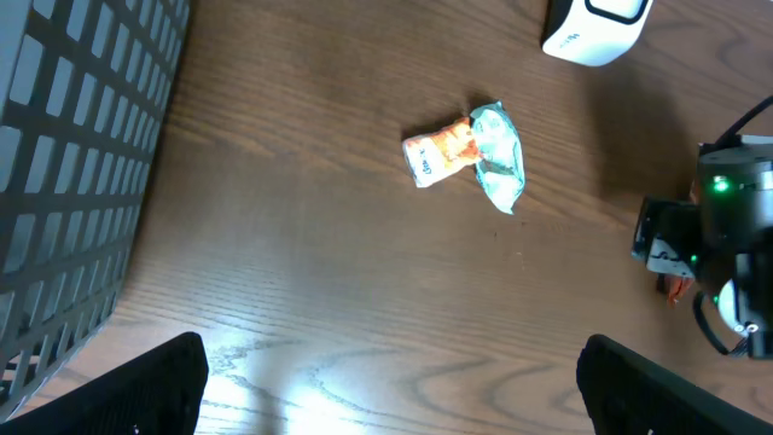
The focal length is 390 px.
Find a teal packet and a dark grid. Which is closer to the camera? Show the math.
Teal packet: pixel (500, 164), depth ≈ 41.1 cm
Dark grid: pixel (76, 168), depth ≈ 20.6 cm
Compare the depths: 20.6 < 41.1
Answer: dark grid
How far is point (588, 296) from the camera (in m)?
0.482
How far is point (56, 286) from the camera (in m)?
0.215
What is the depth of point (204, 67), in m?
0.383
